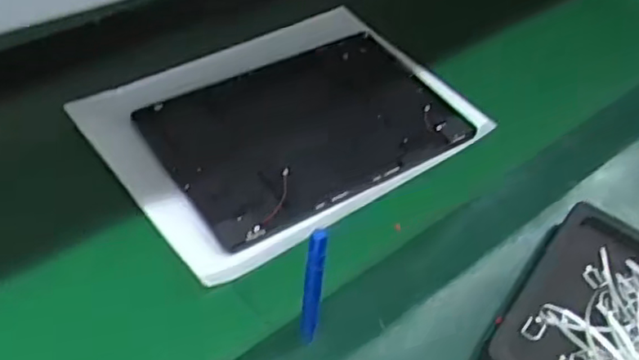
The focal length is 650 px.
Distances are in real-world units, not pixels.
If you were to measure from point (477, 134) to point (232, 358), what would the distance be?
276 millimetres

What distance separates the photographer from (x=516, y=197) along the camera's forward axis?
0.481 m

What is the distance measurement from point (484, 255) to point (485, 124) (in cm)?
14.4

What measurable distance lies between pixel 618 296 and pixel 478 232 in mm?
97

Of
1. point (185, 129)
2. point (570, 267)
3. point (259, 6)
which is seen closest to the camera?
point (570, 267)

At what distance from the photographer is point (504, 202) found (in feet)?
1.576

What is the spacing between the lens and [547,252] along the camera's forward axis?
0.437 m

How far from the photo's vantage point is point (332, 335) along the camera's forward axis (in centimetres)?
39.2

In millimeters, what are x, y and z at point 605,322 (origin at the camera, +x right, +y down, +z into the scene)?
(175, 87, 396)

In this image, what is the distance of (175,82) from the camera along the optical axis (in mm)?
524

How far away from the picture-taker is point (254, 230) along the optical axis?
17.36 inches

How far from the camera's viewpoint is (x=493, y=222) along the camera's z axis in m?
0.462

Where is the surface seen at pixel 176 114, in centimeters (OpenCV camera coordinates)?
(-11.2, -5.1, 50.6)

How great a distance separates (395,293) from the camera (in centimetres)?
41.2

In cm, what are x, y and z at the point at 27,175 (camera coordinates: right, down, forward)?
(-21.3, -0.3, 47.2)

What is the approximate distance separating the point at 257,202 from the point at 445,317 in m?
0.152

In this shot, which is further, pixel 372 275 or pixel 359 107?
pixel 359 107

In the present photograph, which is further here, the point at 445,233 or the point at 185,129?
the point at 185,129

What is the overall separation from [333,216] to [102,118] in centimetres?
19.7

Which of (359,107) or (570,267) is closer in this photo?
(570,267)

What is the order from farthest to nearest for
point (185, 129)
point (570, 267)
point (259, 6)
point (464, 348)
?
point (259, 6) > point (185, 129) > point (570, 267) > point (464, 348)

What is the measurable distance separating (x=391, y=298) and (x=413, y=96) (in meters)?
0.204

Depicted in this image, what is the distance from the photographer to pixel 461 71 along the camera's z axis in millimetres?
637
